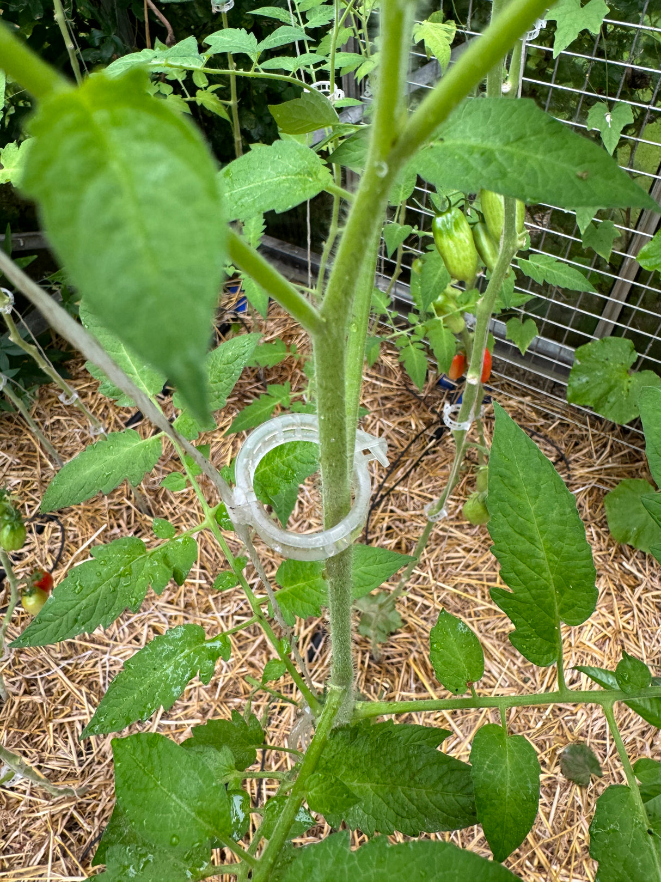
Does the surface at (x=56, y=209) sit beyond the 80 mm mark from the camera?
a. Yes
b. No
a. Yes
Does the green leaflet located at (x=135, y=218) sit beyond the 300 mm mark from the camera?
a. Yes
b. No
b. No
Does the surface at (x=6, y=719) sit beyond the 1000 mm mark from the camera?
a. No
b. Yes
a. No
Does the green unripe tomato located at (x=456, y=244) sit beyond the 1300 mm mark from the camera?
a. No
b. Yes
a. No
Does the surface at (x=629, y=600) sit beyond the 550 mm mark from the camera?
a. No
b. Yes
b. Yes
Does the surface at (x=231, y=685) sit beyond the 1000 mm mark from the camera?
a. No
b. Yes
a. No
